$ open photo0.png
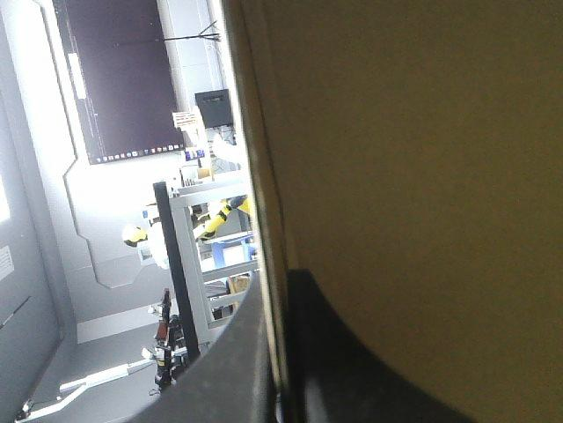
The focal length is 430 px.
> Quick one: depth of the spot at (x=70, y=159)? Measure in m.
3.97 meters
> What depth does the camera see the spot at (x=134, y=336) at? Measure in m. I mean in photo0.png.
4.26 meters
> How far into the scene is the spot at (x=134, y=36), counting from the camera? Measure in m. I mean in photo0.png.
3.94 meters
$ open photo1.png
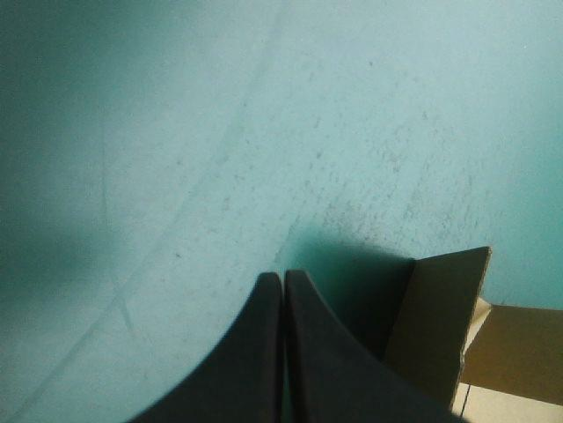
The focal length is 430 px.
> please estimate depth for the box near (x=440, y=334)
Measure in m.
0.27 meters
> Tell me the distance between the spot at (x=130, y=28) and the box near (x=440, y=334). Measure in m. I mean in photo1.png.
0.25 meters
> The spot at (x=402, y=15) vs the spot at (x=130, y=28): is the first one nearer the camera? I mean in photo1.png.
nope
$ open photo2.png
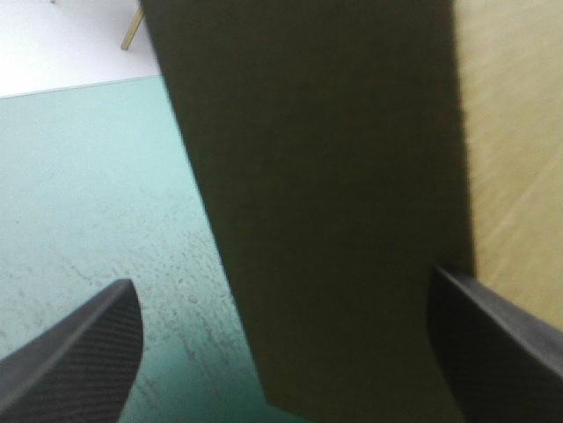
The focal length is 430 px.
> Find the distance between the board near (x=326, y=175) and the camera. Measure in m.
0.13 meters
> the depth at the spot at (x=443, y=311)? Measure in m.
0.11 meters
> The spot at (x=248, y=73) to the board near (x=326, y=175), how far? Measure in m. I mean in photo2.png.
0.04 meters
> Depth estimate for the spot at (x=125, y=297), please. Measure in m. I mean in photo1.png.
0.22 meters
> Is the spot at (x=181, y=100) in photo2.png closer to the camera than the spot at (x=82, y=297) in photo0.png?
yep
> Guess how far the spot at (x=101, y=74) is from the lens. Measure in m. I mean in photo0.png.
3.89 meters
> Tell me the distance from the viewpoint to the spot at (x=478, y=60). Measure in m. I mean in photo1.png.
0.39 meters
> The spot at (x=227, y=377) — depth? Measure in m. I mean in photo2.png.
0.40 meters
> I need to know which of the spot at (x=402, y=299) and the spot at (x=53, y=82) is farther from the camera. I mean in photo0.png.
the spot at (x=53, y=82)
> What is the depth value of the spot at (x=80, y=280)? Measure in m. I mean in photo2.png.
0.41 meters
